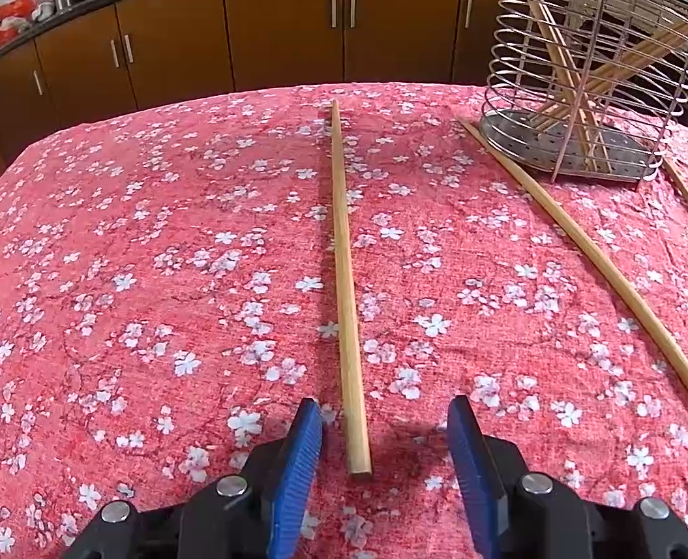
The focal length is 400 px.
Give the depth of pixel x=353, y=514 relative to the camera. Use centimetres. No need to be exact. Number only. 10
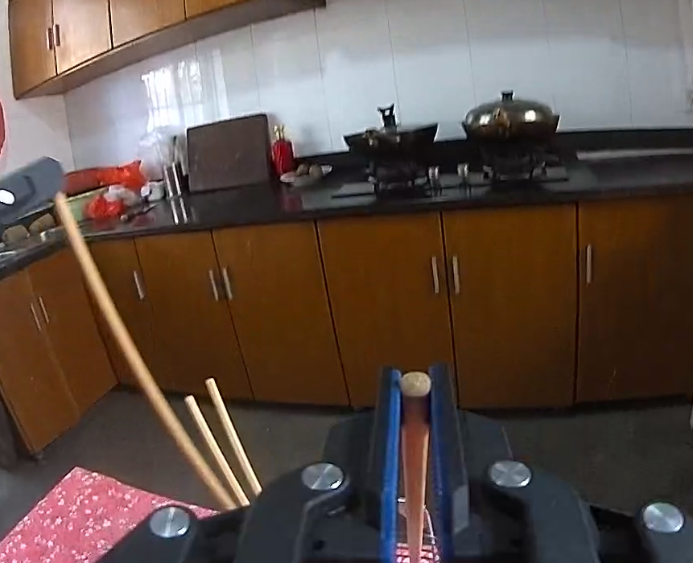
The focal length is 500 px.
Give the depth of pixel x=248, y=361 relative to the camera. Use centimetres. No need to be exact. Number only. 175
